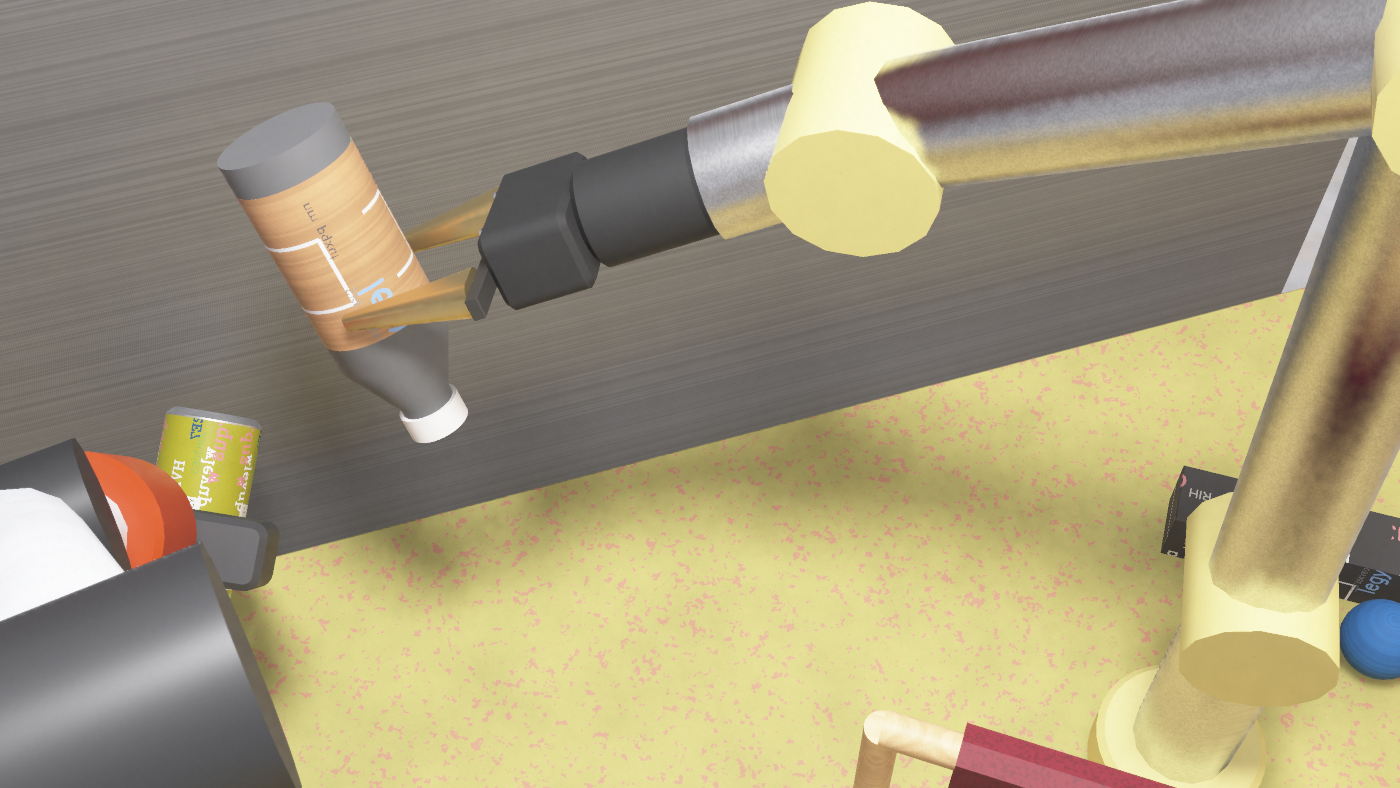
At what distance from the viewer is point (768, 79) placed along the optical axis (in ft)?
2.900

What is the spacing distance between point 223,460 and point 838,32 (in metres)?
0.432

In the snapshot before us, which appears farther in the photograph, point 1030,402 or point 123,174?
point 1030,402

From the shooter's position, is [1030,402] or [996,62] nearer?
[996,62]

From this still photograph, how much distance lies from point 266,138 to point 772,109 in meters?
0.221

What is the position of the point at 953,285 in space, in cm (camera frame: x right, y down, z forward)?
(17.4, -7.4, 108.9)

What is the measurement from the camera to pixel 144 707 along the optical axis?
1.000 ft

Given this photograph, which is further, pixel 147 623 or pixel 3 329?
pixel 3 329

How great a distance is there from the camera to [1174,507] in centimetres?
98.8

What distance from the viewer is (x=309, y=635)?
974 millimetres

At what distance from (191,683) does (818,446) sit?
768 millimetres

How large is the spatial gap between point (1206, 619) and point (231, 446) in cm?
52.0

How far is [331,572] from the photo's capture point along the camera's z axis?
100.0 cm

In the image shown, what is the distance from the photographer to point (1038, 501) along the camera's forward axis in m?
1.027

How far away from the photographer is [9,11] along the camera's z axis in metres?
0.709

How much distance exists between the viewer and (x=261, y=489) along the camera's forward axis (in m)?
1.032

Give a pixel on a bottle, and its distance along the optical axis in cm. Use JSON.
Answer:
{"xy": [343, 258], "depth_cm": 69.2}

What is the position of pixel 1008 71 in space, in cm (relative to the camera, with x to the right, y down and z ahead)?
(11.4, -11.9, 58.5)
